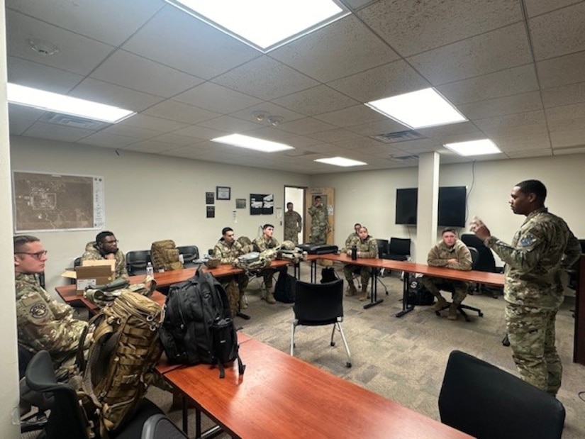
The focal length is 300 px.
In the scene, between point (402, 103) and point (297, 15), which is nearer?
point (297, 15)

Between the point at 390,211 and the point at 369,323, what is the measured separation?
391 centimetres

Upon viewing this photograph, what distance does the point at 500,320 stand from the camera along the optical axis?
4.01 m

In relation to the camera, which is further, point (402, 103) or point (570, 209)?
point (570, 209)

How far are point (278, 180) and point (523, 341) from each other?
6277 mm

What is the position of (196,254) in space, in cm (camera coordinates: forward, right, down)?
(580, -189, 70)

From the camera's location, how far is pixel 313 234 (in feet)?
27.2

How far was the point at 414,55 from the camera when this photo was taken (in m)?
1.87

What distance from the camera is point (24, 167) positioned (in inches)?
160

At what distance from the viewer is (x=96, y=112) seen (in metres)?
3.12

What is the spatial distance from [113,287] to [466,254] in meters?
4.28

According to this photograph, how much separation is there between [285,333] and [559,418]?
292cm

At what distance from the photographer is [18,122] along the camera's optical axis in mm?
3348

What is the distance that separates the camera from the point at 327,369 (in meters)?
2.81

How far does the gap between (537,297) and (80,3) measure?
320 centimetres

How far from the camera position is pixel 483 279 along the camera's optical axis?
3471mm

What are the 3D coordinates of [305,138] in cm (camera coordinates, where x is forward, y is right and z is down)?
(413, 18, -113)

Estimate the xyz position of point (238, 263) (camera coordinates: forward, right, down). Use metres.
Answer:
(4.07, -0.74, 0.61)

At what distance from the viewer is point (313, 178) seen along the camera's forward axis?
28.7 ft

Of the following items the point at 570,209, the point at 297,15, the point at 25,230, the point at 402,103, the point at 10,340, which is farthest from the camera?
the point at 570,209

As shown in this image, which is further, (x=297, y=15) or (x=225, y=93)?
(x=225, y=93)

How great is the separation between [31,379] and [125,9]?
65.0 inches

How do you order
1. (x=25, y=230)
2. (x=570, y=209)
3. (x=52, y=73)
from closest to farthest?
(x=52, y=73) < (x=25, y=230) < (x=570, y=209)
